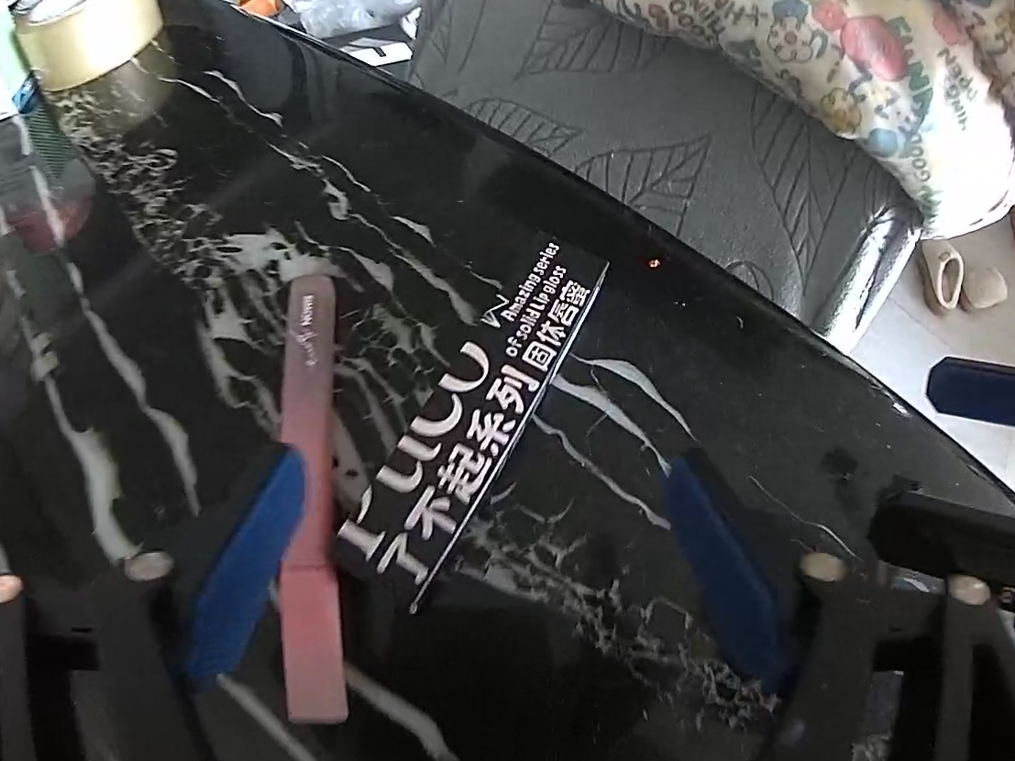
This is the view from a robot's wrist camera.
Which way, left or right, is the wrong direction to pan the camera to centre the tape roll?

right

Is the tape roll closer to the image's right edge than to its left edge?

no

